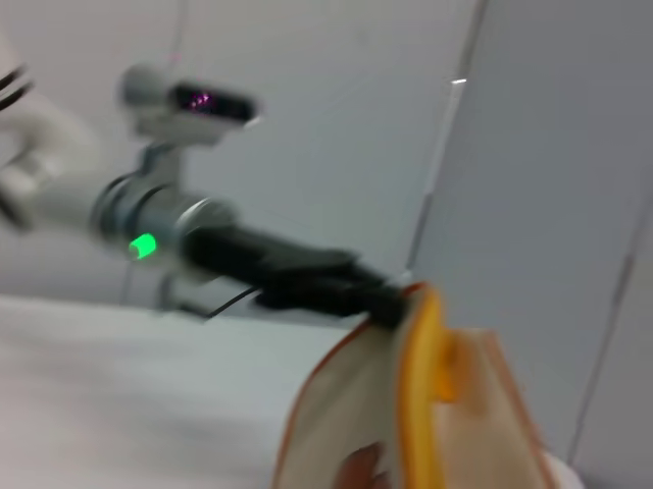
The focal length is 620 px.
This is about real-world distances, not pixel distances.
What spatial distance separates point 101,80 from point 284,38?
0.23m

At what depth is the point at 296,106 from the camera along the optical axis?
83.8 centimetres

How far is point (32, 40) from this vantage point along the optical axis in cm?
69.6

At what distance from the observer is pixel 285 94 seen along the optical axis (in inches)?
32.55

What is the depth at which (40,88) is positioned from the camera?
0.71 m

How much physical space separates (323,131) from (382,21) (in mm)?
167

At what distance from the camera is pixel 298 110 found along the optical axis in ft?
2.76

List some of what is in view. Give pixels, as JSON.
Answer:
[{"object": "bag", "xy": [338, 429]}, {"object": "zipper band", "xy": [418, 396]}]

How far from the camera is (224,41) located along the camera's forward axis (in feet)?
2.54

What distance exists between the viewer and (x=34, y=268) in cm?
76.3

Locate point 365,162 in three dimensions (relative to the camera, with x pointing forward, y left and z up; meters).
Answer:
(0.907, -0.048, 0.123)

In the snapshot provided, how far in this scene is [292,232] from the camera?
89.5cm

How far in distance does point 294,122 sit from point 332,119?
56 mm

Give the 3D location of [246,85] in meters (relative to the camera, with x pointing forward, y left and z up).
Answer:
(0.803, 0.113, 0.209)

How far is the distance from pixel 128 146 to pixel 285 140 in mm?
205
